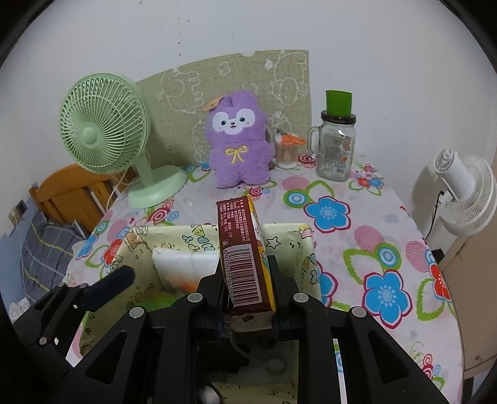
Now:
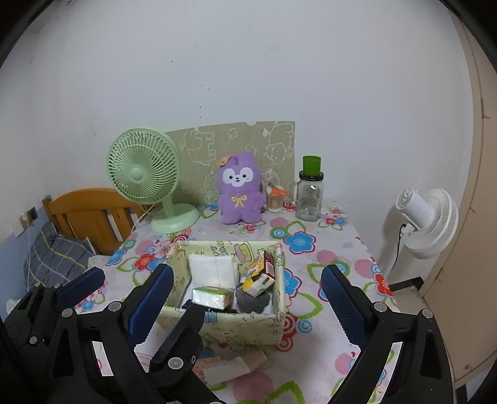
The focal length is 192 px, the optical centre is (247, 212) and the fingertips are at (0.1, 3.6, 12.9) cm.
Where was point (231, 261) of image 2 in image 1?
[217, 261]
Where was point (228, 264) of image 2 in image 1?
[214, 266]
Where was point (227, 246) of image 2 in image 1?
[210, 234]
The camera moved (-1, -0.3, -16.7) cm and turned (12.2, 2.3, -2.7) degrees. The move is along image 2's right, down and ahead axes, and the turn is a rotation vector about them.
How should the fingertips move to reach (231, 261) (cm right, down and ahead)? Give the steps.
Match in image 1: (217, 261)
Lens distortion: small
Without the rotation = (217, 261) rotated by (-12.2, -2.3, 2.7) degrees = (203, 307)
Parallax in y = 307 − 261 = 46 px
Pixels from centre = 307 − 212 = 95 px
Depth = (focal length × move down − pixels from centre × move ahead) / parallax = (192 × (-0.3) − 95 × (-16.7)) / 46 = (-57.6 − (-1586.5)) / 46 = 1528.9 / 46 = 33.2 cm
Right of the camera = (x − centre x) × depth / focal length = (231 − 247) × 33.2 / 192 = -2.8 cm
Down from the camera = (y − centre y) × depth / focal length = (261 − 212) × 33.2 / 192 = 8.5 cm
From the fingertips = (right, down, depth) − fingertips = (-2.8, 8.5, 33.2) − (0.1, 3.6, 12.9) = (-2.9, 4.9, 20.3) cm
Between the fingers? no
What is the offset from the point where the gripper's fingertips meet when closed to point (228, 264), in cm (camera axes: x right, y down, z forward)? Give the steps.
Match in image 1: (214, 266)
Lens distortion: small
Without the rotation = (214, 266) rotated by (-12.2, -2.3, 2.7) degrees = (199, 312)
Parallax in y = 312 − 264 = 48 px
Pixels from centre = 312 − 212 = 100 px
Depth = (focal length × move down − pixels from centre × move ahead) / parallax = (192 × (-0.3) − 100 × (-16.7)) / 48 = (-57.6 − (-1670)) / 48 = 1612.4 / 48 = 33.6 cm
Right of the camera ≈ -3.3 cm
Down from the camera ≈ 9.3 cm
From the fingertips = (right, down, depth) − fingertips = (-3.3, 9.3, 33.6) − (0.1, 3.6, 12.9) = (-3.4, 5.7, 20.7) cm
Between the fingers? no
